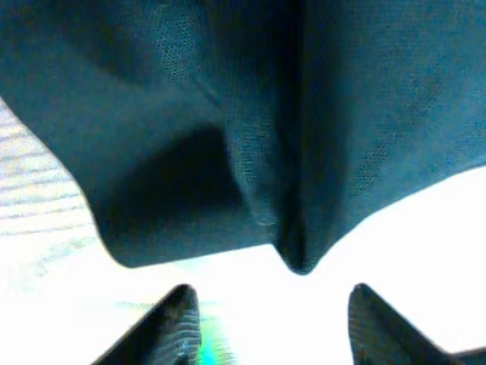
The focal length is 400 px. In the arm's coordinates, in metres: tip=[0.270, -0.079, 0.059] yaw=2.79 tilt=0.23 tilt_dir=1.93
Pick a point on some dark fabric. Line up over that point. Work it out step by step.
Dark fabric: at (255, 86)
Going straight down, the gripper lands at: (247, 169)
Offset right in the picture ~ 0.004 m
Offset up in the picture ~ 0.030 m
Picture right, in the arm's axes = (cos(yaw), sin(yaw)) = (cos(2.79), sin(2.79)) = (-0.939, 0.344)
Picture up, in the arm's axes = (-sin(yaw), cos(yaw)) = (-0.344, -0.939)
Move = offset right * picture right + offset up * picture up = 0.004 * (-0.939, 0.344) + 0.030 * (-0.344, -0.939) = (-0.014, -0.027) m
New position = tip + move = (0.270, -0.079) + (-0.014, -0.027) = (0.256, -0.106) m
Length of the move = sqrt((-0.014)**2 + (-0.027)**2) = 0.030 m
Lined up before moving (within 0.02 m)? 0.030 >= 0.02, so no
